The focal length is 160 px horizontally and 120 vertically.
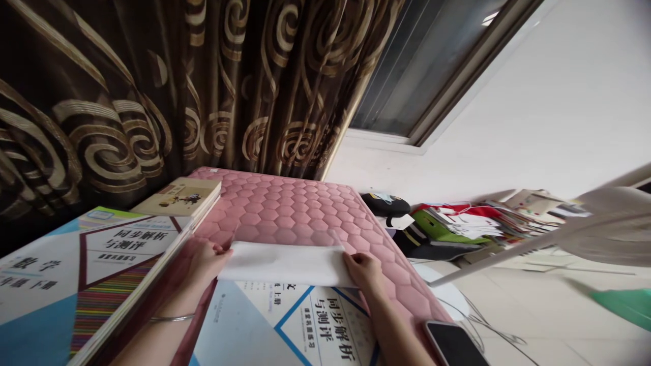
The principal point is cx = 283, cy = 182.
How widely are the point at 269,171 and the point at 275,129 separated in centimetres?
28.9

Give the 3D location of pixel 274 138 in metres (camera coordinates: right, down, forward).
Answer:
(-0.040, -0.270, 0.734)

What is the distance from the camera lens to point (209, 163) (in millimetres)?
806

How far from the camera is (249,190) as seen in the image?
681mm

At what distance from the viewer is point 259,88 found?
59.5 cm

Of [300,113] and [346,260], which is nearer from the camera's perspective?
[346,260]

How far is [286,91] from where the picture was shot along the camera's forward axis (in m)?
0.600

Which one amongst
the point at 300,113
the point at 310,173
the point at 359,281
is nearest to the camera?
the point at 359,281

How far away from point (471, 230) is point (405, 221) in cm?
44.5

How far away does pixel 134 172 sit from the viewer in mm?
393

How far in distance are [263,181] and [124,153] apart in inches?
19.25

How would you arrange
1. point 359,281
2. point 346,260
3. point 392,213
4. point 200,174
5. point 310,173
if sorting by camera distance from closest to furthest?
point 359,281, point 346,260, point 200,174, point 310,173, point 392,213

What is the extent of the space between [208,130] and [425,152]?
116.6cm

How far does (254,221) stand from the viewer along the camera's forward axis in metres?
0.509

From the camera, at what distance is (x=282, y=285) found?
338 millimetres

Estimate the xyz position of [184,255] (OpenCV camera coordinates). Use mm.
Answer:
(-242, 236, 391)

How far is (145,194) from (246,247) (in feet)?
1.216

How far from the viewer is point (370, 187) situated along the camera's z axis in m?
1.102

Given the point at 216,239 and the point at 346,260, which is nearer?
the point at 346,260

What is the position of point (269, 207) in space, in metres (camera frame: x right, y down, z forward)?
(-0.049, 0.122, 0.587)

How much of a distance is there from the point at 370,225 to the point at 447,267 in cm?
125.4

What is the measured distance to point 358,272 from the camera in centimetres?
33.9

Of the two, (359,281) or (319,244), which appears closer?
(359,281)
